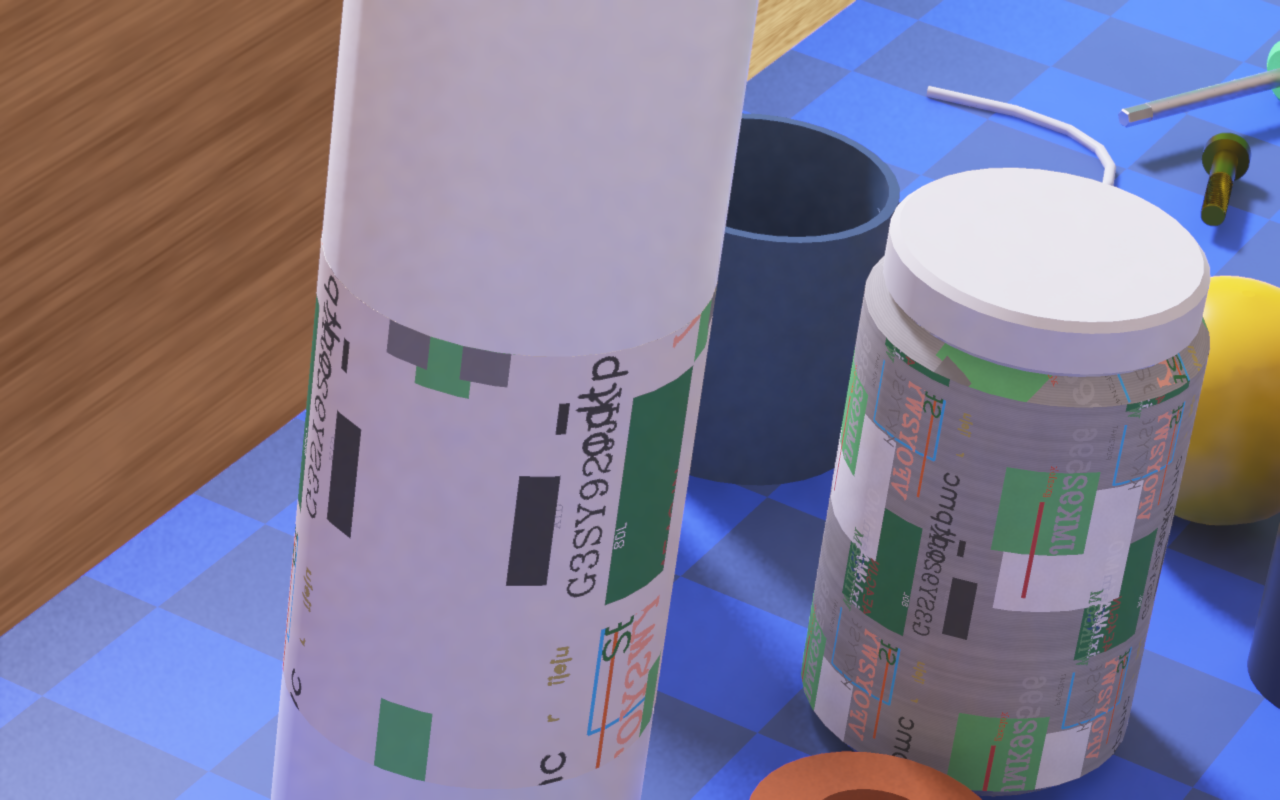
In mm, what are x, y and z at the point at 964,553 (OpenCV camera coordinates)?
(77, 36, 1011)

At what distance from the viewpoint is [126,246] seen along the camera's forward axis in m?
1.62

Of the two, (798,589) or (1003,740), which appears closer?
(1003,740)

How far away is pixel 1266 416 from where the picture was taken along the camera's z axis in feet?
3.71

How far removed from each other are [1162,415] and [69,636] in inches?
10.97

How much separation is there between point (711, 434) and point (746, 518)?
0.03 metres

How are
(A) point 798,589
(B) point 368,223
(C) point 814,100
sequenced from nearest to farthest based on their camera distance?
(B) point 368,223 → (A) point 798,589 → (C) point 814,100

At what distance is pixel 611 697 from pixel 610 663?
0.034 feet

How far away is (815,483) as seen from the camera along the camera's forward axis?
1.17 m

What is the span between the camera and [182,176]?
1.64m

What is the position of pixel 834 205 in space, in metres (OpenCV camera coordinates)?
(0.054, -0.054, 1.186)

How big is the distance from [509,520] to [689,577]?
0.20 meters

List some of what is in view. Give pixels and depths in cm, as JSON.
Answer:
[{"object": "jar", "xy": [1007, 477], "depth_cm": 99.7}]

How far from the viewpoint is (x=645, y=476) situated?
3.073ft

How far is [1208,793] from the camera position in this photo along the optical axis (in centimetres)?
106.5

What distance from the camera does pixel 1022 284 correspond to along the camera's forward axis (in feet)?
3.26

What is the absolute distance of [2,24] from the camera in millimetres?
1489

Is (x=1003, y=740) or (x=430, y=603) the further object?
(x=1003, y=740)
